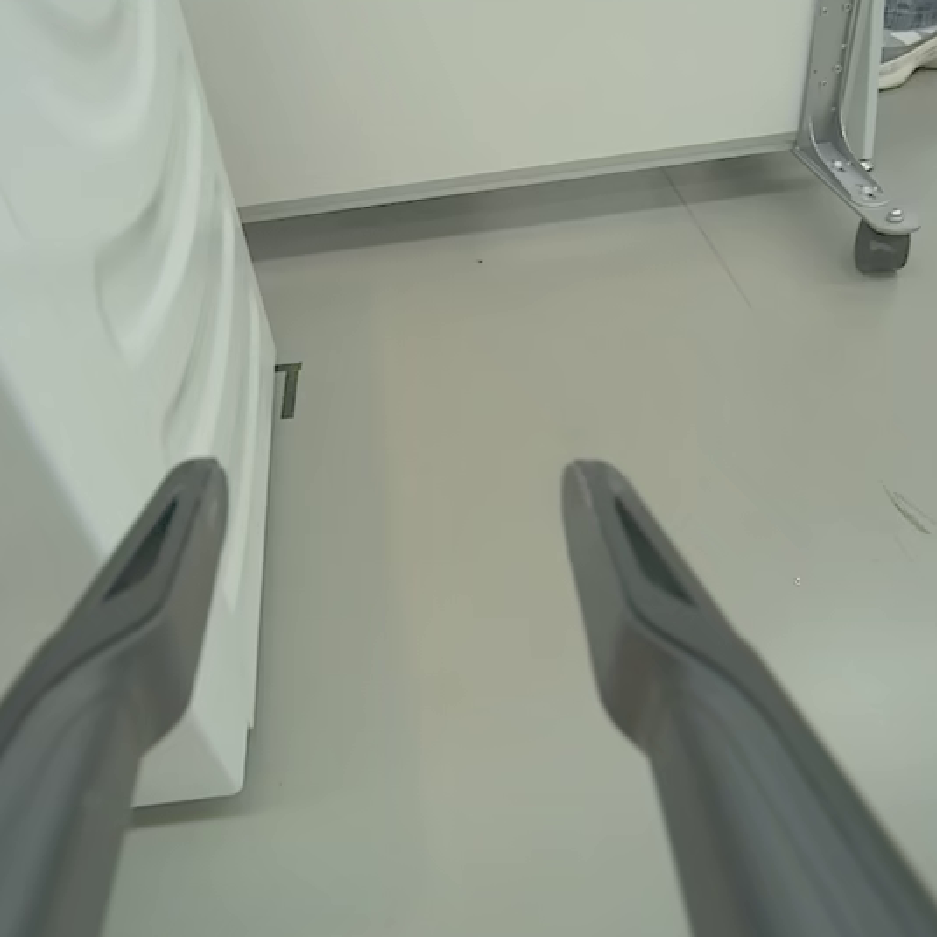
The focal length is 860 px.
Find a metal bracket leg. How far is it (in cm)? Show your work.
Pixel: (824, 151)
Endpoints: (812, 17), (867, 229)
Size in the image = sqrt((867 - 812)^2 + (229 - 17)^2) = 219 px
Real size ≈ 20.4 cm
Distance = focal length * real size / size in the image = 860 * 20.4 / 219 = 80.1 cm
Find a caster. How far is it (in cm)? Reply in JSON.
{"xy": [878, 247], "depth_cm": 77.5}
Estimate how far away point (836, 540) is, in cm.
58.8
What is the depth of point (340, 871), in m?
0.471
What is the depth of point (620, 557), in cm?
9.7
